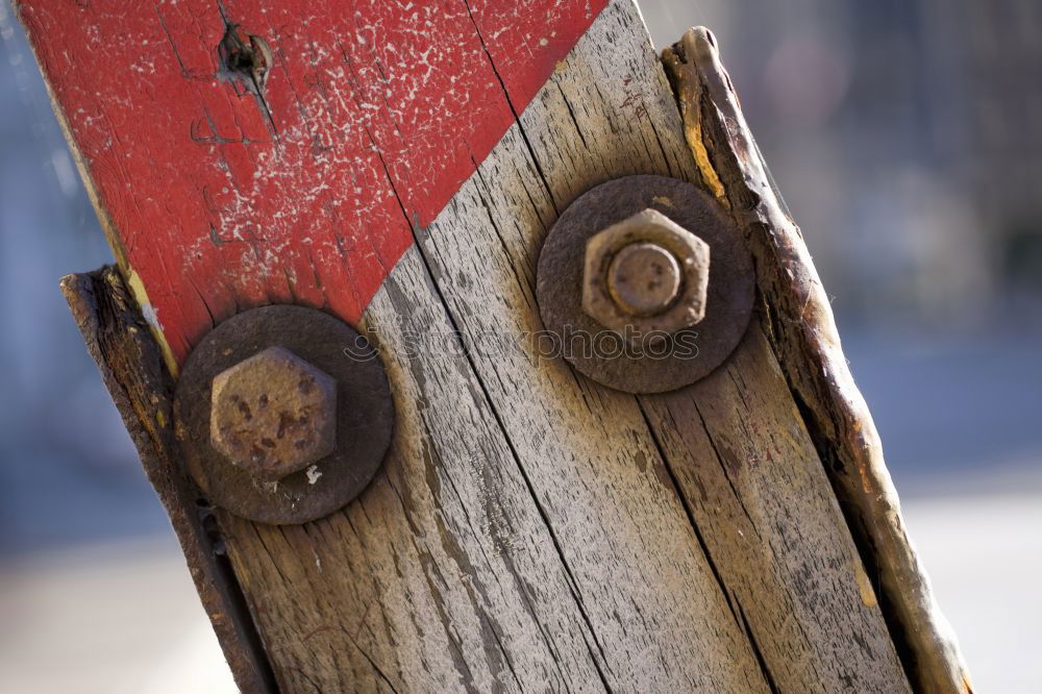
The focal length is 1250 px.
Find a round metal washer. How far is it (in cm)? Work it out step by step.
Position in the image: (351, 414)
Edges: (249, 518), (328, 316)
Size in the image = sqrt((328 - 249)^2 + (518 - 316)^2) = 217 px
Actual size: about 4.2 cm
Depth = focal length * actual size / size in the image = 1250 * 4.2 / 217 = 24.2 cm
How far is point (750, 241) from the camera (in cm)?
24.1
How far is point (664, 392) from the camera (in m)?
0.244
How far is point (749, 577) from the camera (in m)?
0.244
